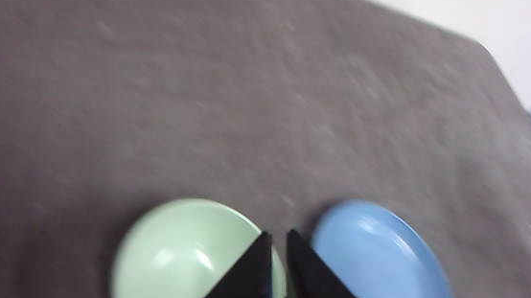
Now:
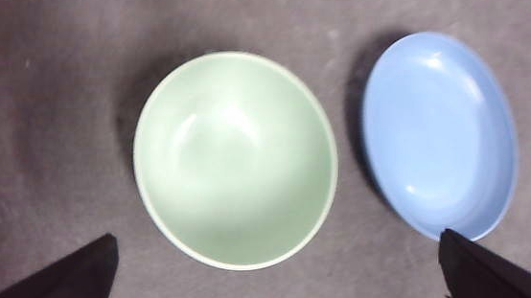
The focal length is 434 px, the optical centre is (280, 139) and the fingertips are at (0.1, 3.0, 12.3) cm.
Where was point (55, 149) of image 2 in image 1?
[46, 276]
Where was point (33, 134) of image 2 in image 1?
[31, 263]
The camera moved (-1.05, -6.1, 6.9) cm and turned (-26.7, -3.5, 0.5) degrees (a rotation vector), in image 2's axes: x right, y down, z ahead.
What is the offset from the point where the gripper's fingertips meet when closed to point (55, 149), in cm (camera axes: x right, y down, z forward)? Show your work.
Match in image 1: (46, 276)
Lens distortion: small
Corrected for the turn = (46, 276) rotated by (26.7, 3.5, -0.5) degrees = (87, 70)
Disparity in y = 70 − 149 = -79 px
Pixels from centre = 70 − 139 = -69 px
Depth = (focal length × move down − pixels from centre × move ahead) / disparity = (434 × (-6.1) − (-69) × 6.9) / (-79) = (-2647.4 − (-476.1)) / (-79) = -2171.3 / (-79) = 27.5 cm
Right of the camera = (x − centre x) × depth / focal length = (55 − 280) × 27.5 / 434 = -14.3 cm
Down from the camera = (y − centre y) × depth / focal length = (149 − 139) × 27.5 / 434 = 0.6 cm
From the fingertips = (right, down, depth) − fingertips = (-14.3, 0.6, 27.5) − (0.1, 3.0, 12.3) = (-14.4, -2.4, 15.2) cm
Between the fingers? no
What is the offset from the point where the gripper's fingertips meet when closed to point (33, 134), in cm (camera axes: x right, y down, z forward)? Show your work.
Match in image 1: (31, 263)
Lens distortion: small
Corrected for the turn = (31, 263) rotated by (26.7, 3.5, -0.5) degrees = (70, 58)
Disparity in y = 58 − 134 = -76 px
Pixels from centre = 58 − 139 = -81 px
Depth = (focal length × move down − pixels from centre × move ahead) / disparity = (434 × (-6.1) − (-81) × 6.9) / (-76) = (-2647.4 − (-558.9)) / (-76) = -2088.5 / (-76) = 27.5 cm
Right of the camera ≈ -15.5 cm
Down from the camera ≈ -0.3 cm
From the fingertips = (right, down, depth) − fingertips = (-15.5, -0.3, 27.5) − (0.1, 3.0, 12.3) = (-15.6, -3.3, 15.2) cm
Between the fingers? no
